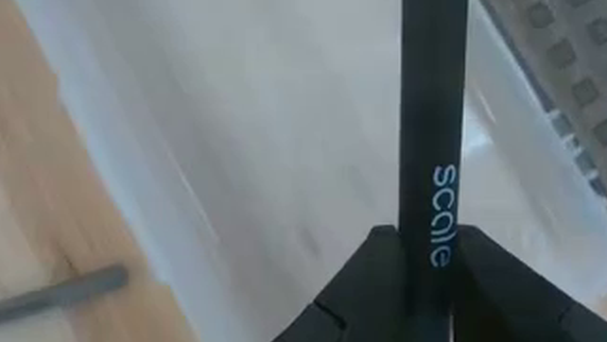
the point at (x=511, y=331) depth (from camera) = 3 inches
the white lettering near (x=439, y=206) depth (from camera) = 4 inches
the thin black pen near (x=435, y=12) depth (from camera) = 3 inches
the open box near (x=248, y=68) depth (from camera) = 9 inches
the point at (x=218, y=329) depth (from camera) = 9 inches
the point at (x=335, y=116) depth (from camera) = 9 inches
